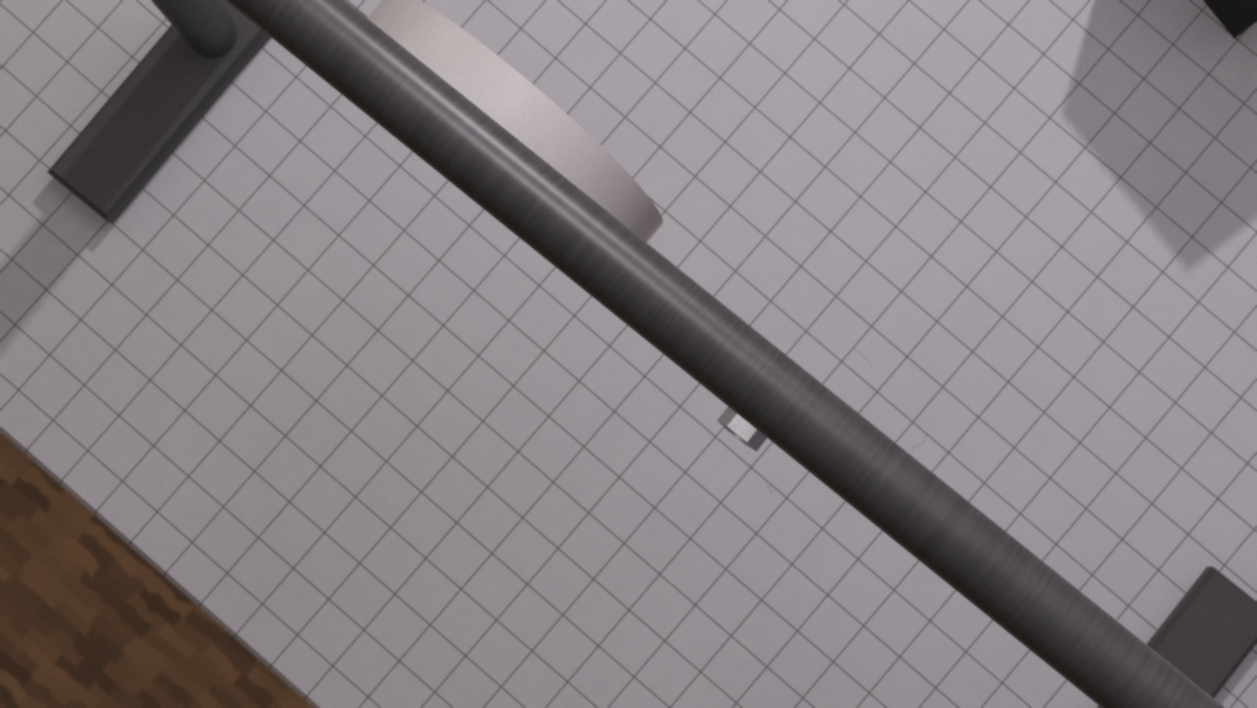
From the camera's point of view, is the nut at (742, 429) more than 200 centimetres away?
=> nope
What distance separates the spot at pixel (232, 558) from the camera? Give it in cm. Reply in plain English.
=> That's 83.4 centimetres.
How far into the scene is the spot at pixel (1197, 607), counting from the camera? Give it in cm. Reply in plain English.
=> The camera is 82.1 centimetres from the spot at pixel (1197, 607).
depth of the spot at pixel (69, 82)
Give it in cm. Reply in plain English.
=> Approximately 85.1 centimetres.
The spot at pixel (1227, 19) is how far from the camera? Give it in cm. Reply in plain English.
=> 84.4 centimetres or so.
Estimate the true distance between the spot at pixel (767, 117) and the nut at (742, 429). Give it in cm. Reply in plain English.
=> 23.5 centimetres
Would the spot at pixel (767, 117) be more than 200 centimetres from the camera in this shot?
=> nope
